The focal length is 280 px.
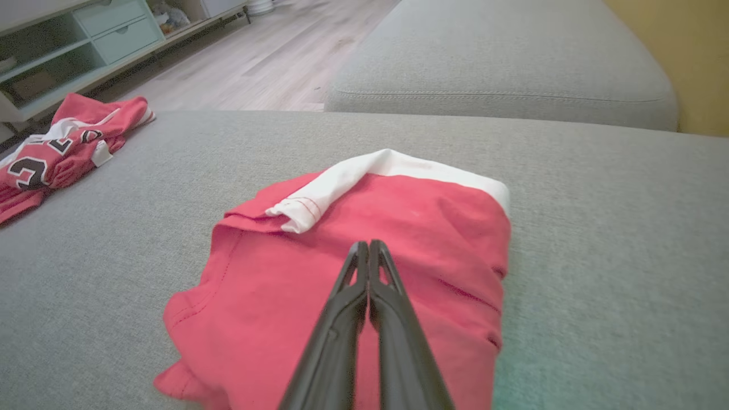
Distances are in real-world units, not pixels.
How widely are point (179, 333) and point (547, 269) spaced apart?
0.20 m

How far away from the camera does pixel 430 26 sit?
553 mm

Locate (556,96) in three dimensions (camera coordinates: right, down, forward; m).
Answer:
(0.268, -0.185, 0.385)

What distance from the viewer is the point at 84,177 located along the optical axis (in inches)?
12.70

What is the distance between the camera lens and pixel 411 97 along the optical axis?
44.8 cm

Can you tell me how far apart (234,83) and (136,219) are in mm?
1636

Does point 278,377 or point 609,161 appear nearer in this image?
point 278,377

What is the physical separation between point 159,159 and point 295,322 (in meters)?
0.31

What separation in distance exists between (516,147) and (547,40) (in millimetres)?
346

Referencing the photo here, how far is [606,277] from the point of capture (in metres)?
0.15

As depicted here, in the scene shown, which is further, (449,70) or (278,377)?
(449,70)

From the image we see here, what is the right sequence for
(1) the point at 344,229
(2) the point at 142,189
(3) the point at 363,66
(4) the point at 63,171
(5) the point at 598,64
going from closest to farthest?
1. (1) the point at 344,229
2. (2) the point at 142,189
3. (4) the point at 63,171
4. (5) the point at 598,64
5. (3) the point at 363,66

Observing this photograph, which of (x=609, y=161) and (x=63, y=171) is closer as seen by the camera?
(x=609, y=161)

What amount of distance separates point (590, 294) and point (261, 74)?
1.85m

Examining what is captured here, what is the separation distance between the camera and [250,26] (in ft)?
8.17

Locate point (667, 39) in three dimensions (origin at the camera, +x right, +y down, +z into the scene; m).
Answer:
(0.510, -0.319, 0.436)

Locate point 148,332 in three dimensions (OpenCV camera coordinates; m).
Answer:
(-0.136, 0.066, 0.173)

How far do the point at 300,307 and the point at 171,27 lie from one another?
286.1cm

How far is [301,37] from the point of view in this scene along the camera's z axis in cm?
198.6

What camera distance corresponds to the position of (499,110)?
41.1 cm

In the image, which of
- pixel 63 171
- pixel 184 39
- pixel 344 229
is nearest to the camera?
pixel 344 229

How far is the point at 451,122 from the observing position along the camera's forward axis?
30.0 cm

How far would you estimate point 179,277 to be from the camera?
0.20 meters
